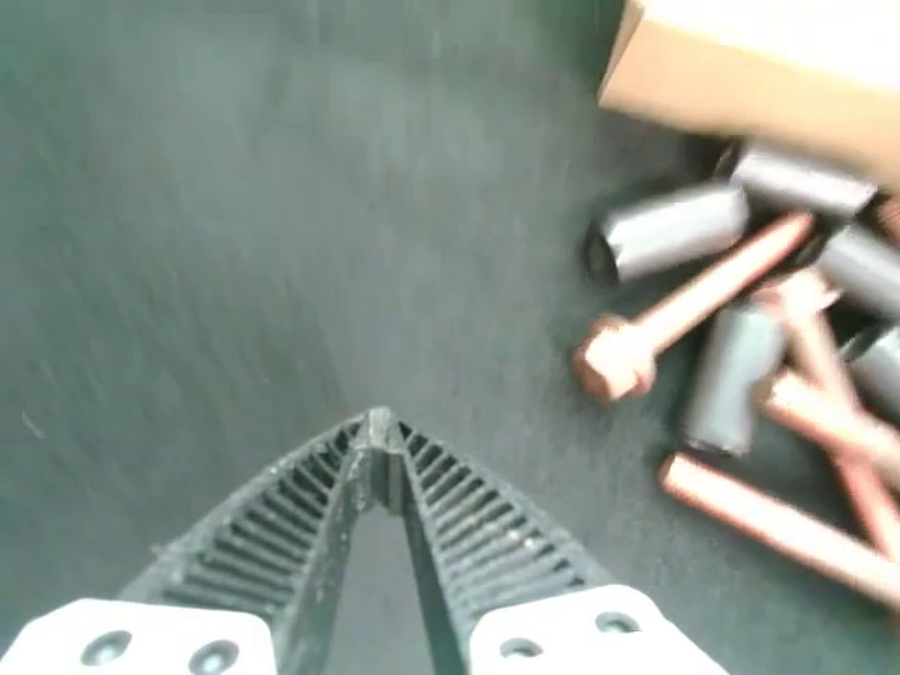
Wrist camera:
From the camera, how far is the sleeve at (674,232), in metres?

Approximately 0.156 metres.

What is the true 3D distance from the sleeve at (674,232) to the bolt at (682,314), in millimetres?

Around 20 millimetres, point to point.

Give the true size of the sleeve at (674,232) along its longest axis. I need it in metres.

That's around 0.041 metres.

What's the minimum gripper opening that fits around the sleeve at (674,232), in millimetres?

Something like 18 millimetres.

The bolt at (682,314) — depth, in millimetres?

Depth: 154 millimetres.

